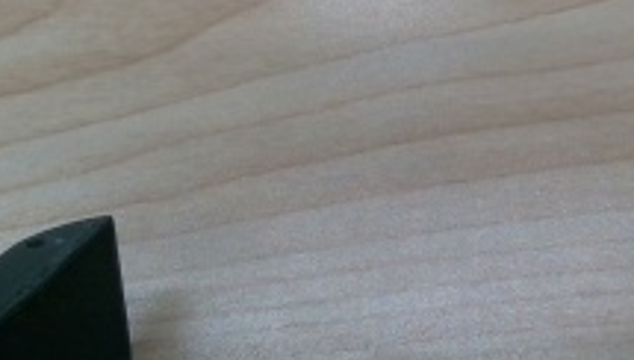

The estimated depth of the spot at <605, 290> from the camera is 9.8 centimetres.
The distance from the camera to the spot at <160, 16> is 13.3 centimetres.
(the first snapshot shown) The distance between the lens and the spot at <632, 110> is 11.5 centimetres.
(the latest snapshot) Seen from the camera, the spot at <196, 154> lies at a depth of 11.6 centimetres.
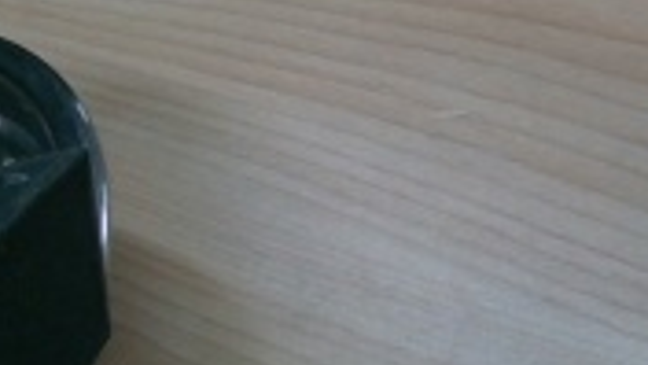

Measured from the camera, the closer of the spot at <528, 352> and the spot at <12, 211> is the spot at <12, 211>.
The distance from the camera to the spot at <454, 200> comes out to 16.7 centimetres.
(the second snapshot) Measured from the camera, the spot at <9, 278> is 7.6 centimetres away.
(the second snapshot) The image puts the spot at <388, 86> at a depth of 18.8 centimetres.
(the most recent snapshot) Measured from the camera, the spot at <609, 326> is 14.4 centimetres away.
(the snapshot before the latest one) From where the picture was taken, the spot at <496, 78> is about 12.0 centimetres away.
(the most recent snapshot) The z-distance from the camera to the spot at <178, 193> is 19.1 centimetres.
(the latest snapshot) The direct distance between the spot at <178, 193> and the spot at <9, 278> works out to 11.5 centimetres.
